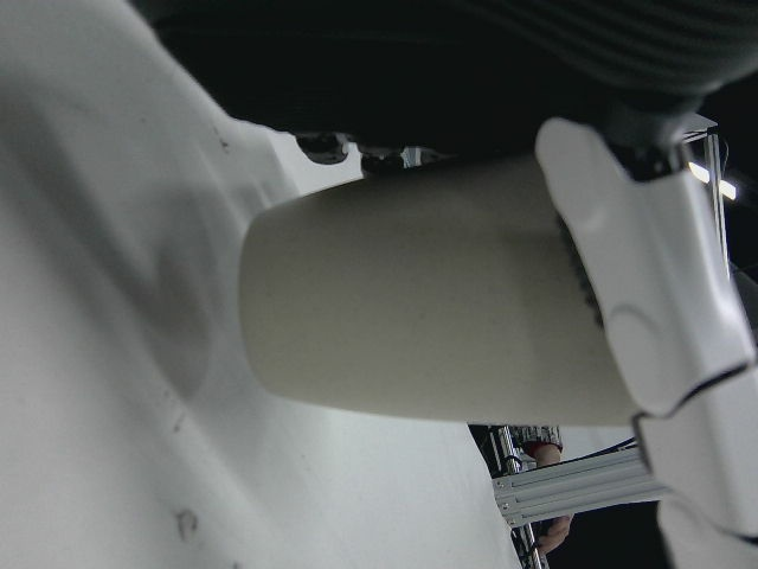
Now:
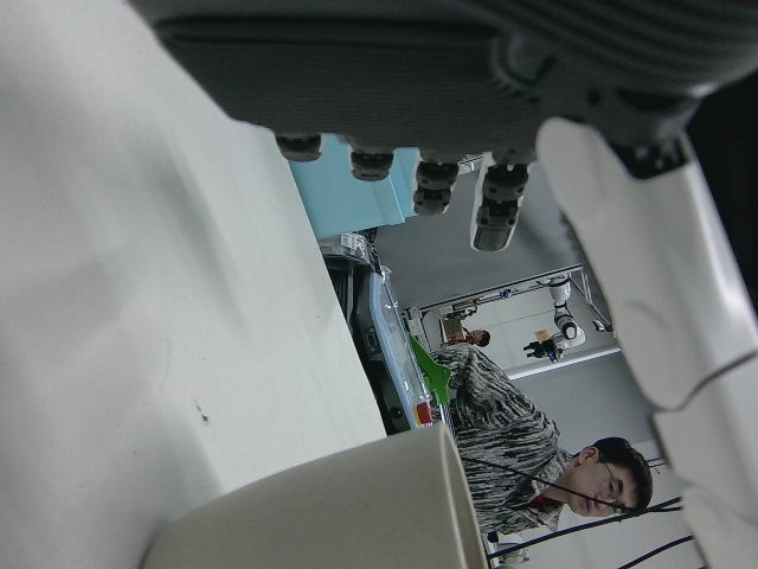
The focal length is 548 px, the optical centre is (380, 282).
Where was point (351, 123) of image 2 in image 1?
on the gripper
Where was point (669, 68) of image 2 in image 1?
on the gripper
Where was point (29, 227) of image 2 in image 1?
out of view
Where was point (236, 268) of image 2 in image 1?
hidden
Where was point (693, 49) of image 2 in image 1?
on the gripper
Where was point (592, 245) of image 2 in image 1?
on the gripper
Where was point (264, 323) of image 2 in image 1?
hidden
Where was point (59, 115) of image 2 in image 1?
out of view
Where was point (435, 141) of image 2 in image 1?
on the gripper
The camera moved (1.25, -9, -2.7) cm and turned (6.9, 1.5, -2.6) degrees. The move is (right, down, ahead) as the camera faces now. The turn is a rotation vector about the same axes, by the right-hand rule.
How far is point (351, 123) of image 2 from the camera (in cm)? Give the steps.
Same point in image 1: it moves with the camera, so can't triangulate
Depth ≈ 8.8 cm
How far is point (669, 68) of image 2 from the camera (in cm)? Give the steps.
Same point in image 1: it moves with the camera, so can't triangulate
Depth ≈ 5.9 cm
